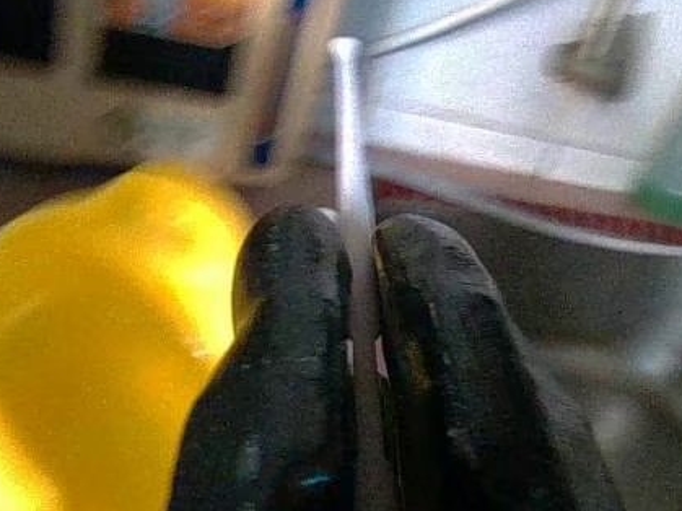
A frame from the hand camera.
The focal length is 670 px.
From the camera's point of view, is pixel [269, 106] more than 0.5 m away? no
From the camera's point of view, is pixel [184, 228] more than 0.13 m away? yes
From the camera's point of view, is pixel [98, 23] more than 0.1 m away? yes
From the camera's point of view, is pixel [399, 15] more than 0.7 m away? no
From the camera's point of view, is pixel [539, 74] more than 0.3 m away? yes
